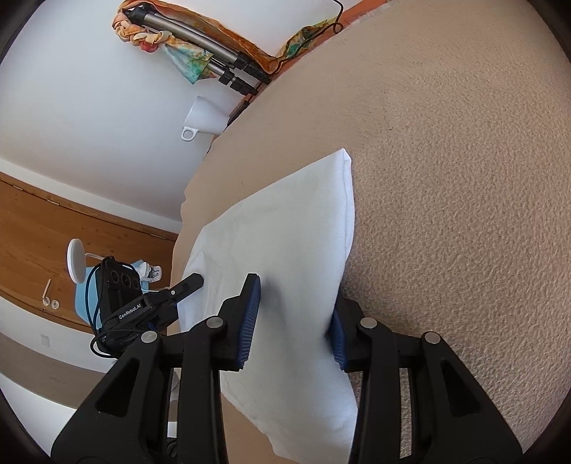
The surface at (292, 359) is it farther from camera than the surface at (166, 351)? Return a boolean.
true
camera to the surface at (270, 409) distance pls
No need to be exact. Reply in plain English.
It's 0.11 m away.
Depth to the surface at (246, 89), please. No need to be exact. Reply in plain English.
0.35 m, roughly.
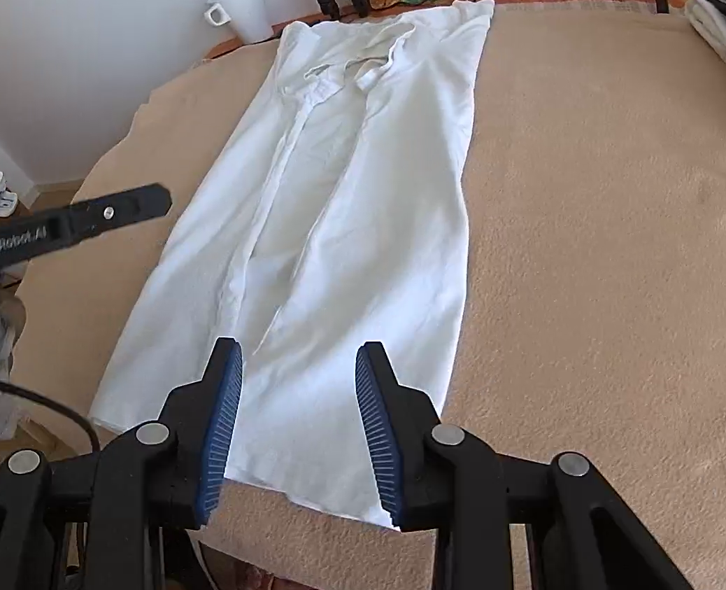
The surface at (506, 211) is it farther from camera than the surface at (535, 33)? Return a boolean.
false
camera to the surface at (331, 295) distance pls
No need to be exact. Reply in plain English.
It's 0.25 m away.
Depth to the surface at (34, 142), please. No need to be exact. Reply in plain English.
1.07 m, roughly.
